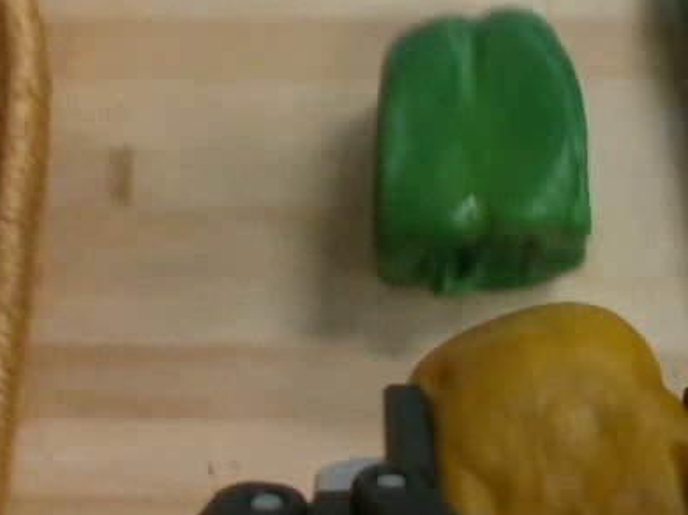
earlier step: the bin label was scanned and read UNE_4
> What's the distance to the surface at <191, 492> from the camera position? Give it in mm. Return JSON.
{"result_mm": 331}
> dist the yellow pepper at <572, 443> to the surface at <383, 163>? Give it in mm. Return JSON.
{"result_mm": 155}
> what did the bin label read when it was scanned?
the bin label read UNE_4.
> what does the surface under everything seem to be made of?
light-coloured wood
> Please tell me the depth of the surface at <231, 244> as seen from the camera. Give it in mm. Return JSON.
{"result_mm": 351}
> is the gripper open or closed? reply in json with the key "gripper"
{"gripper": "open"}
> How far does the camera sit from the yellow pepper at <572, 443>? Give it in mm. Return JSON.
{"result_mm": 158}
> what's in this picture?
a robot gripper is at a yellow pepper on a light wooden surface, with a green pepper nearby and the edge of something woven-looking on the left.
